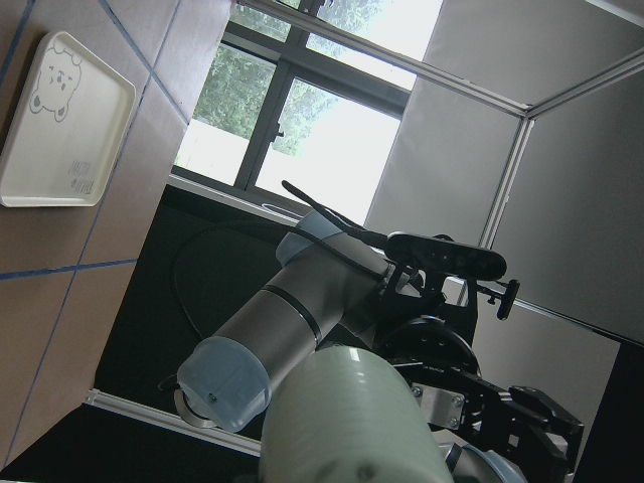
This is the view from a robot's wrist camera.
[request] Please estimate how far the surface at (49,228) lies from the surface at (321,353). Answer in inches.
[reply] 27.0 in
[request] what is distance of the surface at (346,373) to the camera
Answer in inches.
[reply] 6.3 in
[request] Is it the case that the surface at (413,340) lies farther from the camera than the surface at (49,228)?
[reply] no
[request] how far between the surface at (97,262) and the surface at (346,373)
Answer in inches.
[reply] 37.1 in
